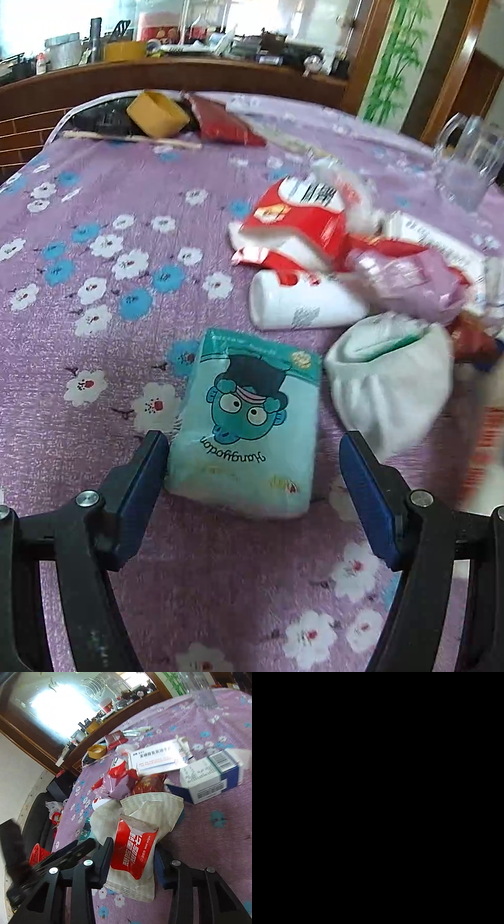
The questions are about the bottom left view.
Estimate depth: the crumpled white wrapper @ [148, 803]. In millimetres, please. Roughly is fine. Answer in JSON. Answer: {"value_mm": 124}
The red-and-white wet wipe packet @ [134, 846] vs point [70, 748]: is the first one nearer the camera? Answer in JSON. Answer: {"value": true}
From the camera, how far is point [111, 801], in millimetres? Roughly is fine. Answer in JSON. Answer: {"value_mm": 165}
